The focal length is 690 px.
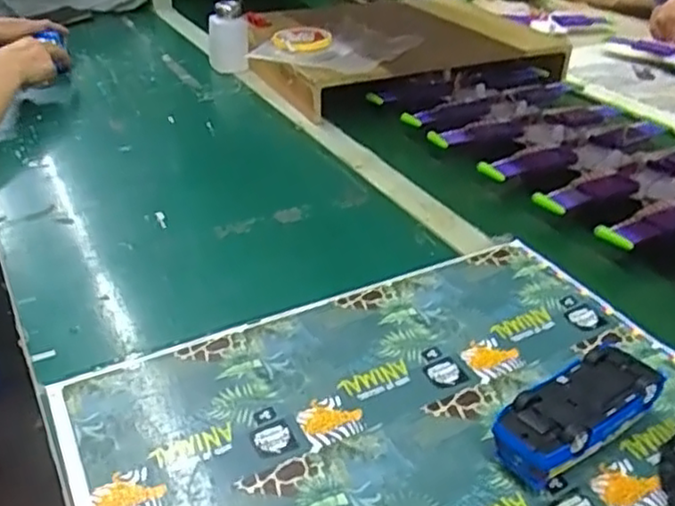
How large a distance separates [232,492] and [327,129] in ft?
1.897

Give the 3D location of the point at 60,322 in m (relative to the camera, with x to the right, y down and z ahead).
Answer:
(-0.238, 0.059, 0.588)

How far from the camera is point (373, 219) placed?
737 mm

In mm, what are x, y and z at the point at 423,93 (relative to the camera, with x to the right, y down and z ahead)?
(124, -230, 1002)

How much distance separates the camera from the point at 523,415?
1.489ft

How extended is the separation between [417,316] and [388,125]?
1.445ft

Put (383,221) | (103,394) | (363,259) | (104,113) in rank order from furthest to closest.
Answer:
1. (104,113)
2. (383,221)
3. (363,259)
4. (103,394)

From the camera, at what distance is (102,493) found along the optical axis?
0.444 meters

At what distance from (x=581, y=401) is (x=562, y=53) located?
77.7 cm

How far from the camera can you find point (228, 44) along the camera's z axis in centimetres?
111.8

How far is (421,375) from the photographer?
0.543 meters

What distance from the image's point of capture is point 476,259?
674 millimetres

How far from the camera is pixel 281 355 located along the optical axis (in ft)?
1.827

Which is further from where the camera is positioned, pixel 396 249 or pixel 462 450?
pixel 396 249

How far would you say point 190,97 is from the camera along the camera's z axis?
102.2 cm

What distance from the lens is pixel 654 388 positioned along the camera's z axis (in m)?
0.479

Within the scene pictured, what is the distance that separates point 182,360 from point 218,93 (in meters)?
0.592

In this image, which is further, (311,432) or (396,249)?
(396,249)

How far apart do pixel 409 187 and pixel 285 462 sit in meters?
0.406

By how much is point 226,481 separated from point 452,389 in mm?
183

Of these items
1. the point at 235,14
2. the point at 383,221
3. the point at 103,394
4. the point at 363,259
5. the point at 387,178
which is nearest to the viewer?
the point at 103,394

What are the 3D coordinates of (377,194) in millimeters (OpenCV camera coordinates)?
(45, -66, 784)

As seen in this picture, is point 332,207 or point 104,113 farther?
point 104,113
